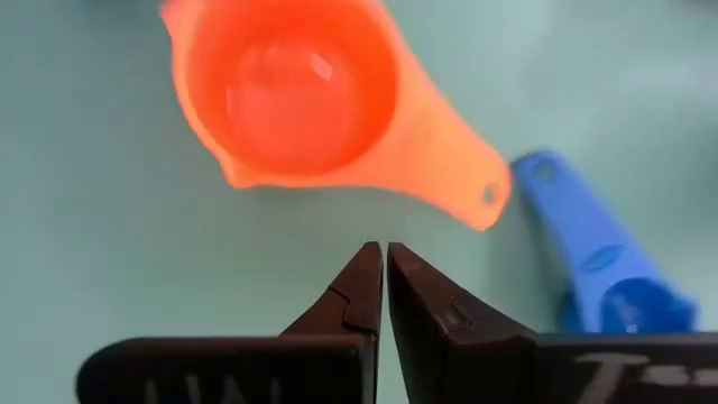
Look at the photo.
(1) Which side of the blue handle at 626,302 would you tap to send it toward the middle of the picture, left or right?
Solution: right
(2) Which direction, as seen by the camera, would carry the blue handle at 626,302 toward the orange cup at 318,110 rather than away from it: left or right?
Solution: left
(3) Turn the image a quarter turn anticlockwise: which of the orange cup at 318,110 or the blue handle at 626,302 is then nearer the right-hand edge?
Solution: the blue handle
